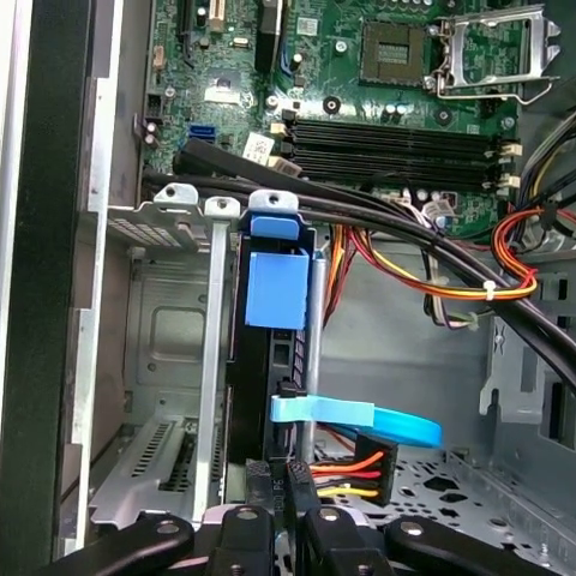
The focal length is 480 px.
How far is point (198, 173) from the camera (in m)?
0.257
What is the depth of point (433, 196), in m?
0.302
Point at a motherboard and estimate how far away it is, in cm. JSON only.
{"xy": [315, 89], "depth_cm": 30.9}
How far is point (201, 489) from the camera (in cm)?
16.9
